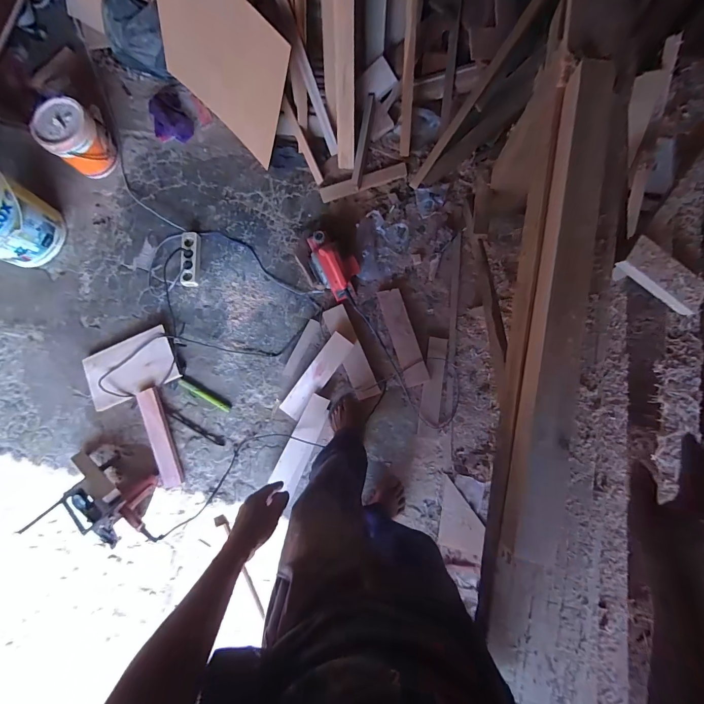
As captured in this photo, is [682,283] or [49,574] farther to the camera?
[49,574]

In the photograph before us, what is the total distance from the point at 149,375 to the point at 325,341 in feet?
2.092

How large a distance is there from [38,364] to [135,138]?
984 mm

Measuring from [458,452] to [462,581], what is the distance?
1.329 ft

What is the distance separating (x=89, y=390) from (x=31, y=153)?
113.9 centimetres

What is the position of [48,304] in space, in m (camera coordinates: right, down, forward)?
(-1.172, -0.183, 1.376)

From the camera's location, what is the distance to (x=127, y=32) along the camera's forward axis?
1351 millimetres

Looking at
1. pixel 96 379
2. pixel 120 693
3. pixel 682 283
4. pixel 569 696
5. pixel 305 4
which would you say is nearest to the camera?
pixel 120 693

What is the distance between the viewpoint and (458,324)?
4.213 feet

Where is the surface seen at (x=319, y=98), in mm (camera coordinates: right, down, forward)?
(-116, -903, 1266)

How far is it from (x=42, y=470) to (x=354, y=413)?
3.840 ft

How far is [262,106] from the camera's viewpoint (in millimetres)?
1253

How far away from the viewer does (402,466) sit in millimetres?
1245

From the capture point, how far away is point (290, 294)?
4.372ft

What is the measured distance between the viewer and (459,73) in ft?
4.202

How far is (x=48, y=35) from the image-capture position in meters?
1.553

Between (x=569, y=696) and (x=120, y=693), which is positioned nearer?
(x=120, y=693)

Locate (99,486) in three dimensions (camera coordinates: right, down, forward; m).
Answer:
(-0.841, 0.449, 1.186)

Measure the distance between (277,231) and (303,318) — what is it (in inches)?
14.38

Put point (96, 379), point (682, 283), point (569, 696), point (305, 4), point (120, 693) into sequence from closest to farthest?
point (120, 693) < point (569, 696) < point (682, 283) < point (305, 4) < point (96, 379)

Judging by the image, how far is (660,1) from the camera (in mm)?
993

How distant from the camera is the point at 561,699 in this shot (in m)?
0.522

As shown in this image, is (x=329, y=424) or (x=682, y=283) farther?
(x=329, y=424)
